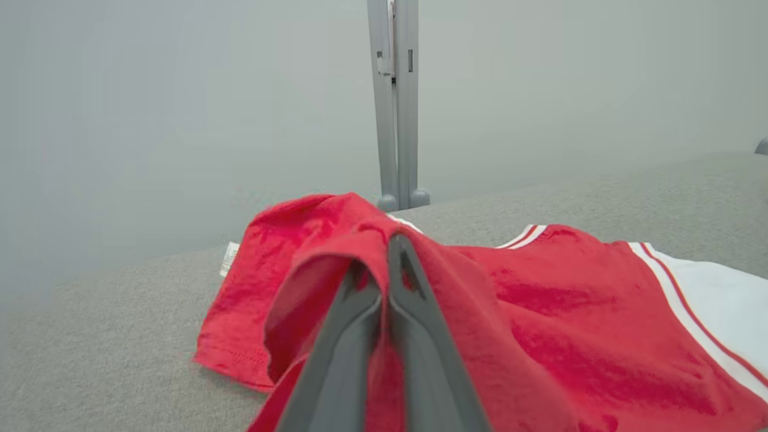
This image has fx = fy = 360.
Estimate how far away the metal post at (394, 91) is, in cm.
63.0
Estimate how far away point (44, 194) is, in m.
0.578
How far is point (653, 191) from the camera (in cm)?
41.6
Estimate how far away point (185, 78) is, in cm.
54.0
